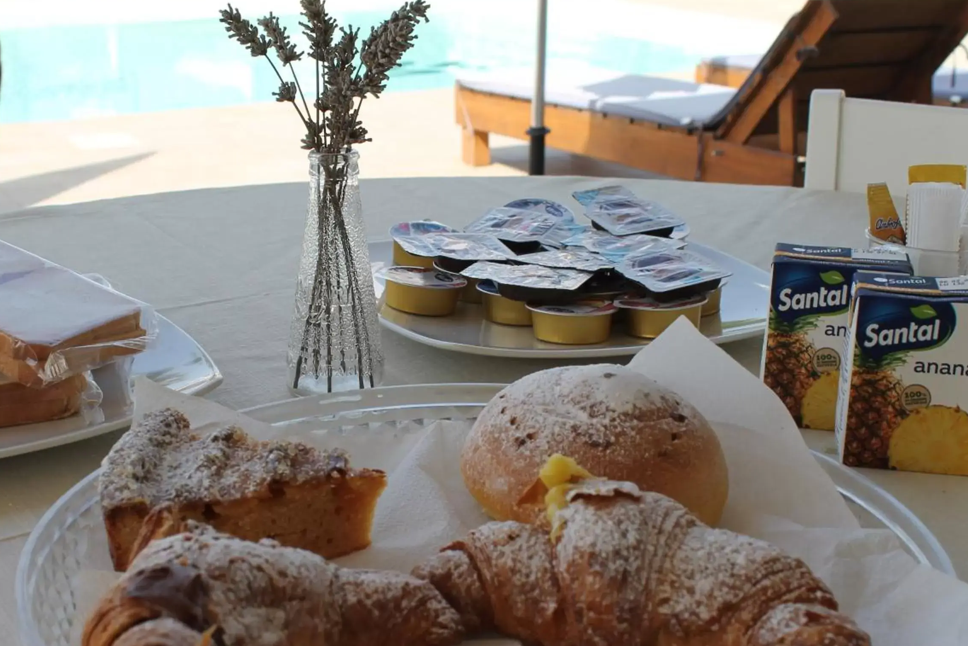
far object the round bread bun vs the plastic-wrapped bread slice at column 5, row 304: plastic-wrapped bread slice
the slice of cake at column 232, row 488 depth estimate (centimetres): 70.1
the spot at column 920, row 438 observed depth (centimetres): 79.2
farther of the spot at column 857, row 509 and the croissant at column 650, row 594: spot at column 857, row 509
